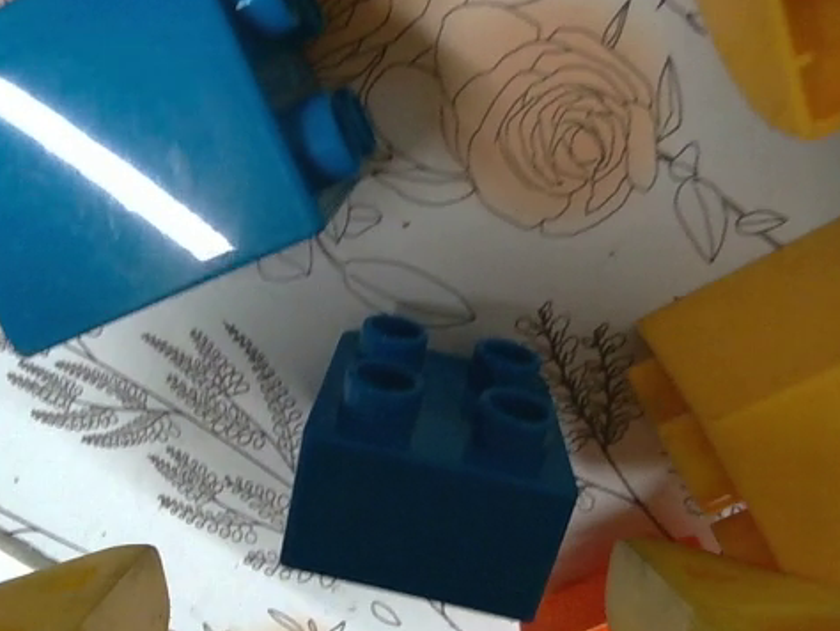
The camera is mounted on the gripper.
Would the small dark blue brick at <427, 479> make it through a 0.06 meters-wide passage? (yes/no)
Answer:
yes
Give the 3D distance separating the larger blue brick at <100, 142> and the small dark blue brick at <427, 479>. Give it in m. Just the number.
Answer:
0.049
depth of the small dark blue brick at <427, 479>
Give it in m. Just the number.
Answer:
0.077
